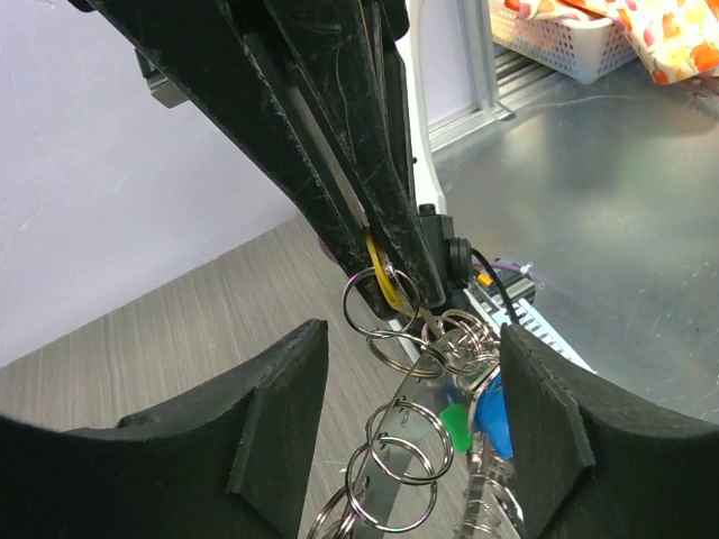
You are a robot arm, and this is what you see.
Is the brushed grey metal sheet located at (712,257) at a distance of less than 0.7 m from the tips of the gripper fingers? Yes.
